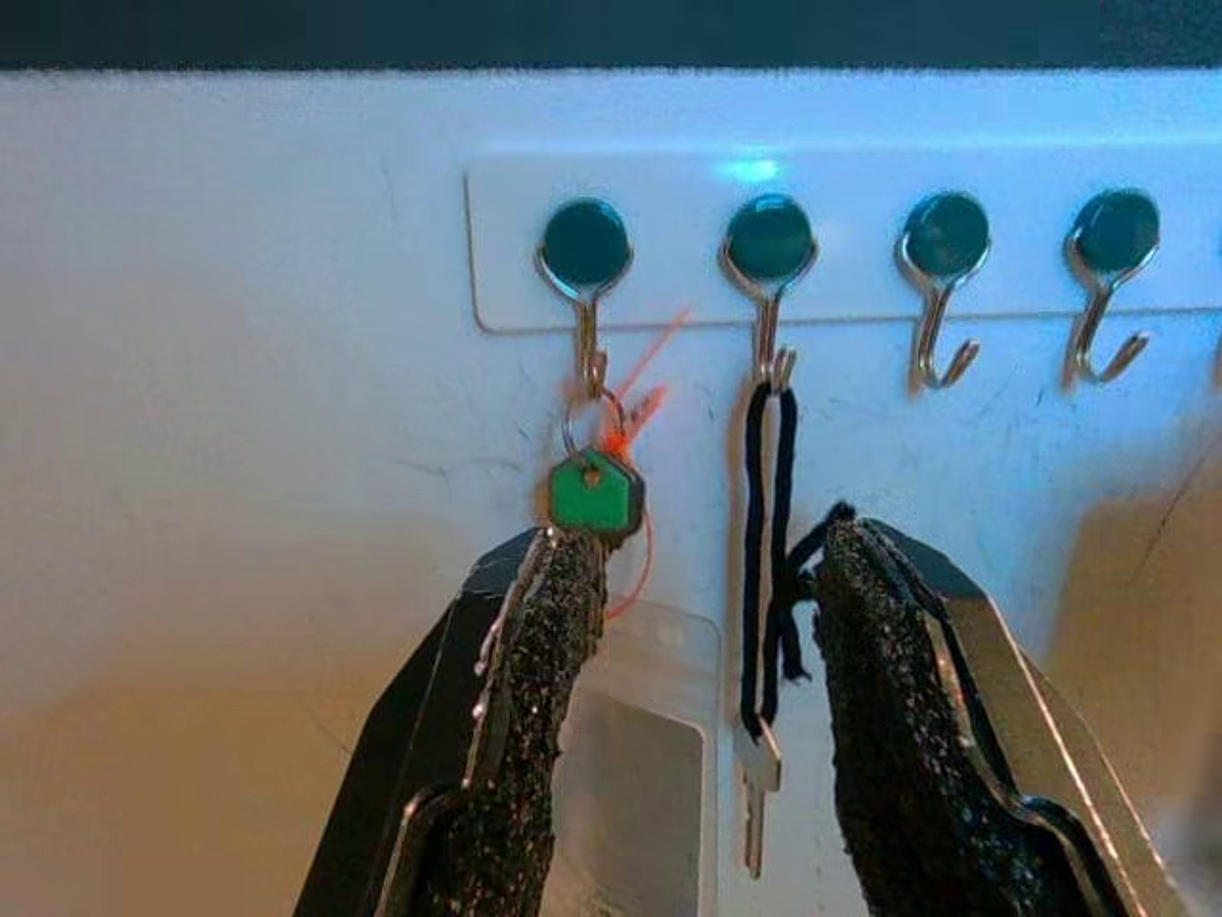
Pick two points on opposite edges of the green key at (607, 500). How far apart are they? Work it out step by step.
Physical span: about 1.8 cm
Edges: (550, 478), (641, 513)
Span in the image = sqrt((641 - 550)^2 + (513 - 478)^2) = 97 px
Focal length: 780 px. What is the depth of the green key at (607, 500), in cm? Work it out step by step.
Depth = focal length * physical span / span in the image = 780 * 1.8 / 97 = 14.5 cm
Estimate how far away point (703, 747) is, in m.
0.159
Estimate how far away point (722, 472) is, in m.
0.149
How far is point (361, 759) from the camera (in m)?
0.071
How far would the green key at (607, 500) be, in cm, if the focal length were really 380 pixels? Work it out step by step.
Depth = focal length * physical span / span in the image = 380 * 1.8 / 97 = 7.1 cm
